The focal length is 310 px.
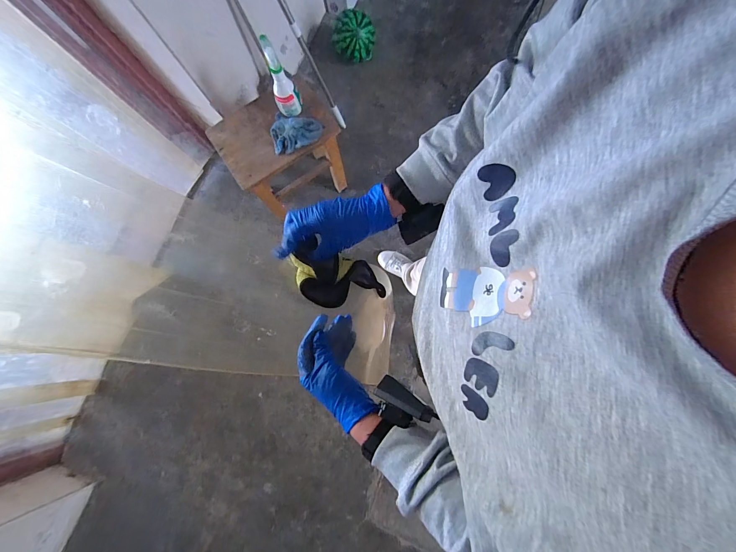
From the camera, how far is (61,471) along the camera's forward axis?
3.787 feet

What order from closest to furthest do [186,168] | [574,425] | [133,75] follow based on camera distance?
1. [574,425]
2. [133,75]
3. [186,168]

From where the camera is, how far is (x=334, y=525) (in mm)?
1141

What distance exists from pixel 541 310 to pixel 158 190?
57.85 inches

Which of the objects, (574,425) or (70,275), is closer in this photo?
(574,425)

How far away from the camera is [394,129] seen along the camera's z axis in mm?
1470

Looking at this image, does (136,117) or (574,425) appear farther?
(136,117)

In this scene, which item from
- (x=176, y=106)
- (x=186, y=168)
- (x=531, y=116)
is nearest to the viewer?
(x=531, y=116)

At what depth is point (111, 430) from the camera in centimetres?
120.7

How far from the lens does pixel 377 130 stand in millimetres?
1456

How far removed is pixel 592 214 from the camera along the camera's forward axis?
16.4 centimetres

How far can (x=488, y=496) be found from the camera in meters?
0.204

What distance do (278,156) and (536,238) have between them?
0.919 metres

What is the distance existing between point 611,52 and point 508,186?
0.083m

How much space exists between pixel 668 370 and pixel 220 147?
3.762 feet

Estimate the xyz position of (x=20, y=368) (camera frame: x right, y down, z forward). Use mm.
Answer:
(-1088, 290, 982)

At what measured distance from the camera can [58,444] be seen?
1.190 m

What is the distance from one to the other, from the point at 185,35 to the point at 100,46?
0.765 feet

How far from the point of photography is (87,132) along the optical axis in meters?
0.971

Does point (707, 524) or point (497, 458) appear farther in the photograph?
point (497, 458)

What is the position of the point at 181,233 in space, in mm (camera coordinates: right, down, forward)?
(-753, -172, 1269)

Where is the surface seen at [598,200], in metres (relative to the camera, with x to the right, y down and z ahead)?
(0.118, -0.039, 0.160)

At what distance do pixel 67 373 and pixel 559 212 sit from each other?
5.081 ft
